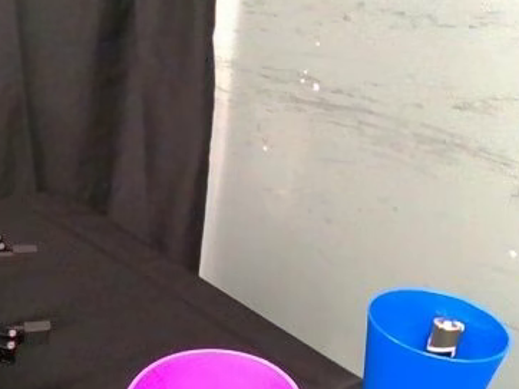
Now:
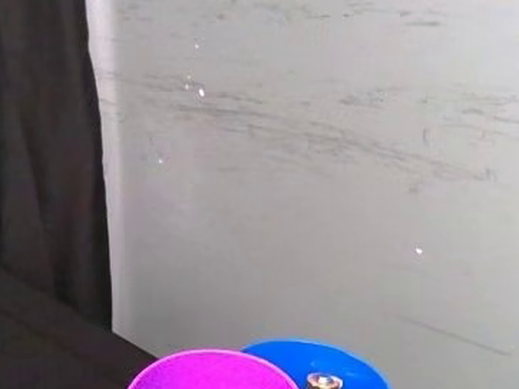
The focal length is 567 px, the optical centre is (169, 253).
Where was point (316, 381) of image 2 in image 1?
[441, 323]
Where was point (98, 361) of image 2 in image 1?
[210, 312]
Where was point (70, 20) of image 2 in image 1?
[200, 10]
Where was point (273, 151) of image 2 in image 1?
[379, 147]
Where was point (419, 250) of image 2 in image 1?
[513, 253]
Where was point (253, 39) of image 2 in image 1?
[375, 41]
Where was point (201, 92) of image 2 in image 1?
[316, 87]
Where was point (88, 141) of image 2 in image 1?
[199, 122]
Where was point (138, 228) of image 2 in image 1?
[233, 209]
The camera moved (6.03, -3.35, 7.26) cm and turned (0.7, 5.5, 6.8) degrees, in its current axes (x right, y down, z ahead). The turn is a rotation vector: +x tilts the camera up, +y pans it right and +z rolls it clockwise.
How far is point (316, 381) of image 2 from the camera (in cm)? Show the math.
In image 1: (441, 323)
Lens distortion: small
Corrected for the turn = (441, 323) rotated by (-0.7, -5.5, -6.8) degrees = (384, 299)
Shift in y = 299 - 381 = -82 px
Pixels from centre = 299 - 253 = 46 px
Depth = (focal length × move down - pixels from centre × move ahead) / shift = (567 × (-3.35) - 46 × 7.26) / (-82) = (-1899.45 - 333.96) / (-82) = -2233.41 / (-82) = 27.2 cm
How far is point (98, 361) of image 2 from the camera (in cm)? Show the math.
In image 1: (210, 312)
Lens distortion: small
Corrected for the turn = (210, 312) rotated by (-0.7, -5.5, -6.8) degrees = (163, 317)
Shift in x = 163 - 98 = 65 px
Pixels from centre = 163 - 169 = -6 px
Depth = (focal length × move right - pixels from centre × move ahead) / shift = (567 × 6.03 - (-6) × 7.26) / 65 = (3419.01 - (-43.56)) / 65 = 3462.57 / 65 = 53.3 cm
